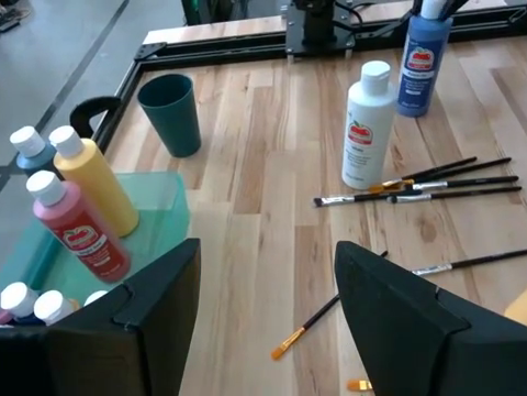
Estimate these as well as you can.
1. Name the horizontal direction in the image that the yellow-orange bottle at (80, 164) should be moved to align with the gripper.
right
2. Which way should someone move the red bottle at (64, 210) so it appears centred left-to-right in the photo, with the camera unchanged?
right
